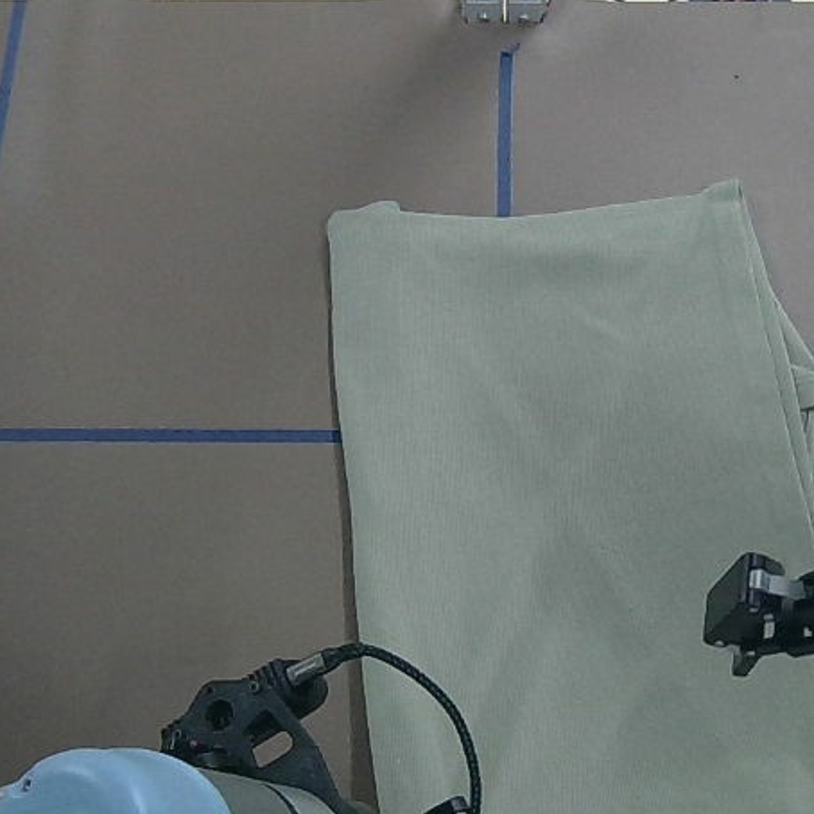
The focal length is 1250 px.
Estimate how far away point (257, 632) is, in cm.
85.0
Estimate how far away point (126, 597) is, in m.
0.855
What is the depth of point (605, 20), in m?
1.034
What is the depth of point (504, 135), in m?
0.990
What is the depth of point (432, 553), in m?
0.851
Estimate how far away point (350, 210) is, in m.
0.946
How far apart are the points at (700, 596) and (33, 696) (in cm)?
44.9
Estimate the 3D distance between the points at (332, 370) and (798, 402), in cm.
33.7
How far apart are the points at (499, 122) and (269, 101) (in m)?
0.185
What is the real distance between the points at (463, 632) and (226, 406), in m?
0.248
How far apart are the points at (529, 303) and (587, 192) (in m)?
0.116
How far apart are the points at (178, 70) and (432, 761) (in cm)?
62.4
